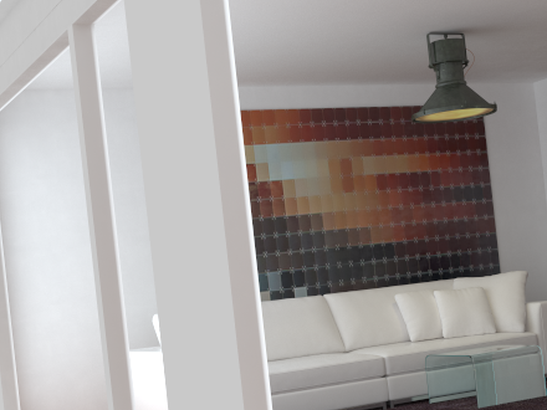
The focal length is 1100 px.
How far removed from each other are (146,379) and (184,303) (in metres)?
2.97

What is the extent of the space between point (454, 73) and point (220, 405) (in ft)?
13.1

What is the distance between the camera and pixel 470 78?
9.42m

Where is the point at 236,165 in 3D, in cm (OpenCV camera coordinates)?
(-13, -13, 386)

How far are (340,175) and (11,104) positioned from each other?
2.64 metres

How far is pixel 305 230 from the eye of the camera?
28.9ft

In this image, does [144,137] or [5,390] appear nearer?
[144,137]

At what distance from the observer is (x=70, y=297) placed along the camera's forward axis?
7966mm

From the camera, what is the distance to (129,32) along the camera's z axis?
4567mm

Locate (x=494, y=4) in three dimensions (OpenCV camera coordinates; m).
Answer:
(1.36, -1.23, 6.80)

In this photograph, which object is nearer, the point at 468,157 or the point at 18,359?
the point at 18,359

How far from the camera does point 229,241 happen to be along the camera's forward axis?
12.5ft

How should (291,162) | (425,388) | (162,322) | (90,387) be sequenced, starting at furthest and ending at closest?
(291,162) > (90,387) > (425,388) > (162,322)

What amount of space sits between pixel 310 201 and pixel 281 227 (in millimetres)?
338

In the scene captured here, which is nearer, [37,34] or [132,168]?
[37,34]

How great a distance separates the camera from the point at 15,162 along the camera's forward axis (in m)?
7.91

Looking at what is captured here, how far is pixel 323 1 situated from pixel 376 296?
2637 millimetres

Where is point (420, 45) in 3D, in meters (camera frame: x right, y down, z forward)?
(1.04, -1.12, 7.82)

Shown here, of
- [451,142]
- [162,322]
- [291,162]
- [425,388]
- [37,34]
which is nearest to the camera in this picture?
[162,322]

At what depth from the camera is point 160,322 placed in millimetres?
4483

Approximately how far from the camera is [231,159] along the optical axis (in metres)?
3.86

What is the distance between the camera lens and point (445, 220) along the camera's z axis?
9384 millimetres

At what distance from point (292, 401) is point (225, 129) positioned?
353 cm
